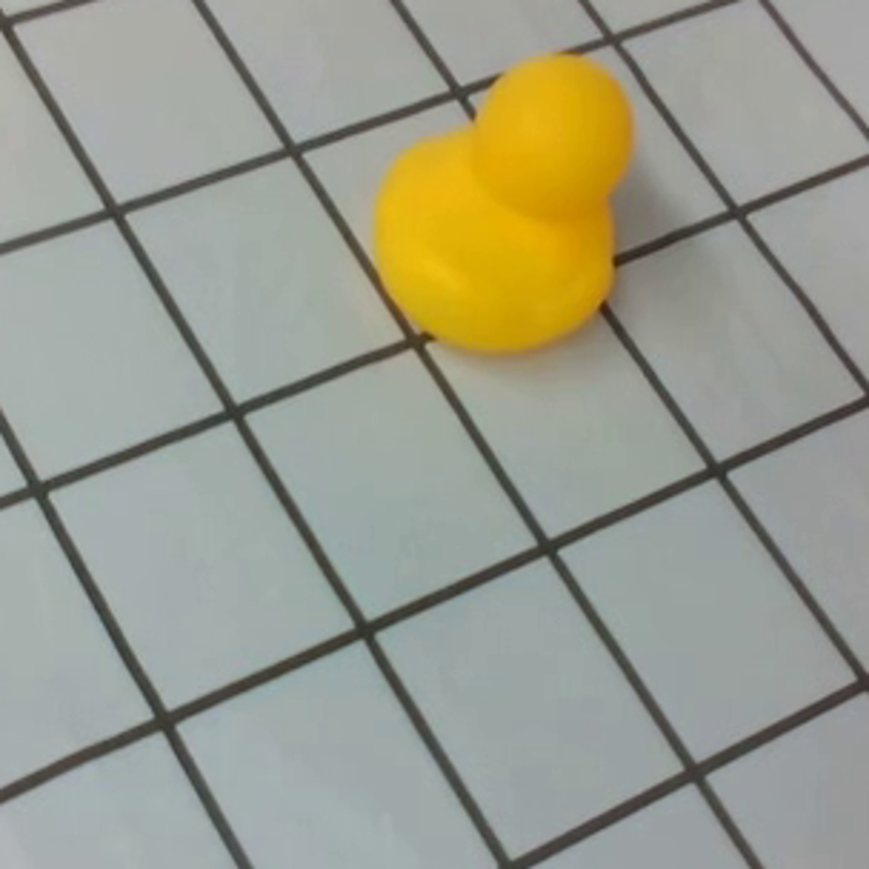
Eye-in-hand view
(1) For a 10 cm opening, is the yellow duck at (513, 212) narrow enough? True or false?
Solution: True
